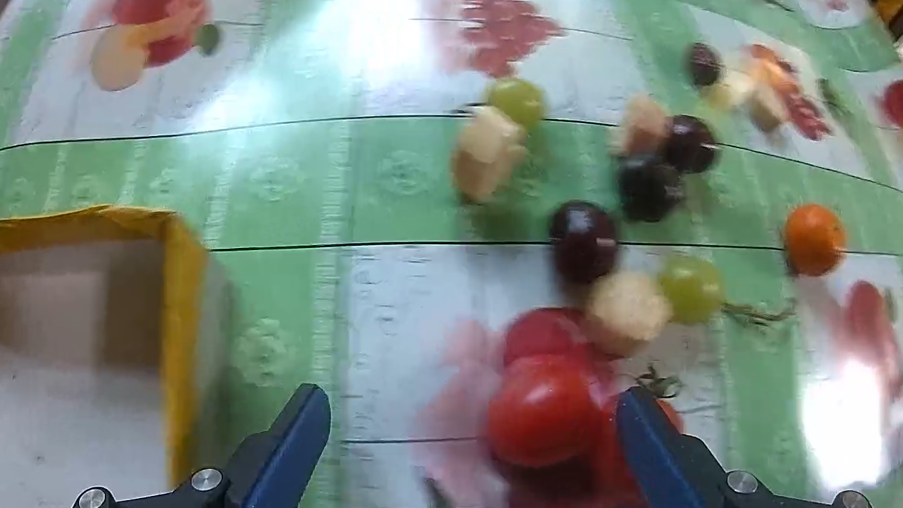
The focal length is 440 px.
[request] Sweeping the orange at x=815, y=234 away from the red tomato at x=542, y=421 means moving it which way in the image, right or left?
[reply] Right.
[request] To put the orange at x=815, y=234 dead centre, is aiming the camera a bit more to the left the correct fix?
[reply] No.
